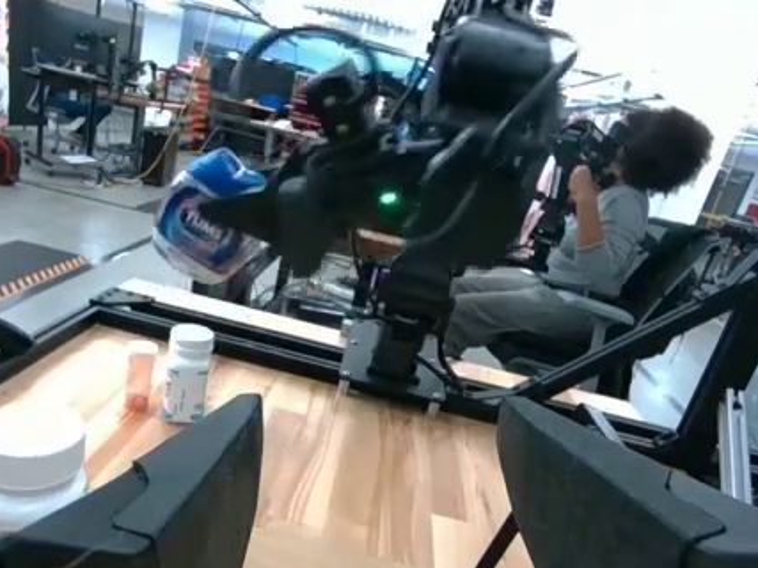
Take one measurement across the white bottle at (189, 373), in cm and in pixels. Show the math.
True size: about 3.8 cm
Edges: (165, 371), (207, 376)
Apparent size = sqrt((207 - 165)^2 + (376 - 371)^2) = 42 px
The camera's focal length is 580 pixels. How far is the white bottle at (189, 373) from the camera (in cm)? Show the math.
Depth = focal length * true size / apparent size = 580 * 3.8 / 42 = 52.5 cm
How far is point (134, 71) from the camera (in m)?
4.637
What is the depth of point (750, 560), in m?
0.051
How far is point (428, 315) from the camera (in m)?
0.645
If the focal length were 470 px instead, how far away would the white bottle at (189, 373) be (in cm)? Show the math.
Depth = focal length * true size / apparent size = 470 * 3.8 / 42 = 42.5 cm
